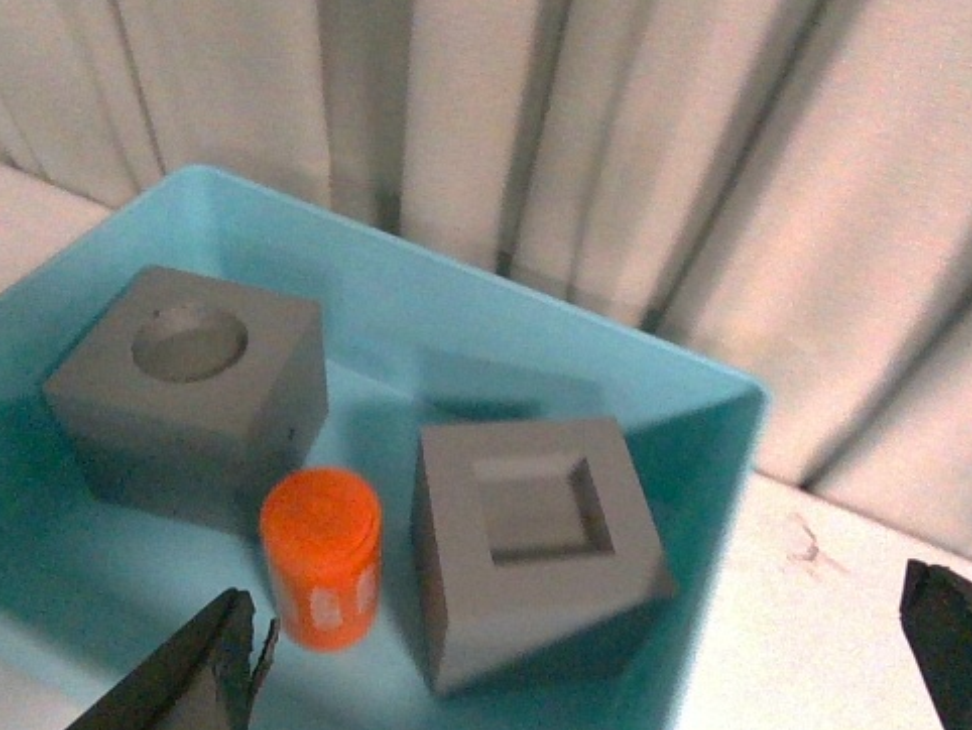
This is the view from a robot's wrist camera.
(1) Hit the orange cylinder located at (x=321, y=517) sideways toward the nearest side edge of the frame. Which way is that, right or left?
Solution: left
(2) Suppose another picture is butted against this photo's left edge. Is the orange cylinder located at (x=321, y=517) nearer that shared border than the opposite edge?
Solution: yes
